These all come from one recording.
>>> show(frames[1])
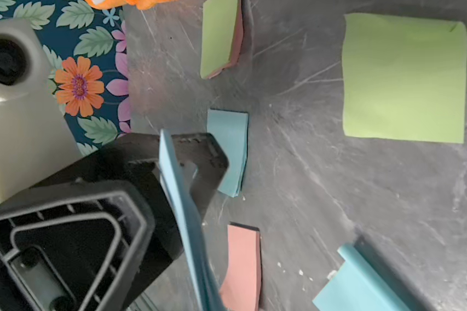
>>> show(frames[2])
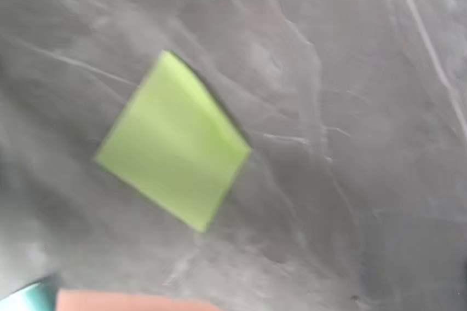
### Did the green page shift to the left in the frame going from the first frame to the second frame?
Yes

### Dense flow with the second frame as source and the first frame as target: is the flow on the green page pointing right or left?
Right

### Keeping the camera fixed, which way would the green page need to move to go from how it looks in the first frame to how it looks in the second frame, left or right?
Left

